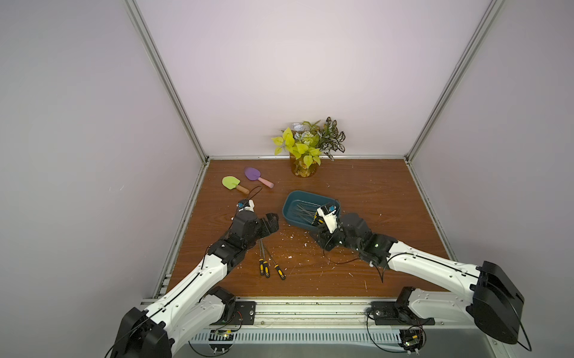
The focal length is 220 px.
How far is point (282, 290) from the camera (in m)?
0.806
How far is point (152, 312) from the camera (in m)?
0.426
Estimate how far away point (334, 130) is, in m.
0.979
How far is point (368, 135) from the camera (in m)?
1.152
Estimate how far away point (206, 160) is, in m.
1.265
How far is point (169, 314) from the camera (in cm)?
42.9
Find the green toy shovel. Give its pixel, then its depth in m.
(231, 183), 1.126 m
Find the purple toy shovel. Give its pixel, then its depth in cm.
(254, 175), 116.8 cm
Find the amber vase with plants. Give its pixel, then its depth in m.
(307, 141), 1.038 m
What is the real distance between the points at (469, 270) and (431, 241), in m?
0.539
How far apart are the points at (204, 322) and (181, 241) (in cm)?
46.0
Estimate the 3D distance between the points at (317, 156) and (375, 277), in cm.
53.9
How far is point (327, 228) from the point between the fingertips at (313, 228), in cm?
10.1
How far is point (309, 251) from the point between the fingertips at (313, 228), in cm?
15.3
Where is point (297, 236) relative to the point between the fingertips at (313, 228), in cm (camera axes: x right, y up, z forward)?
-5.9, -6.9, 14.6
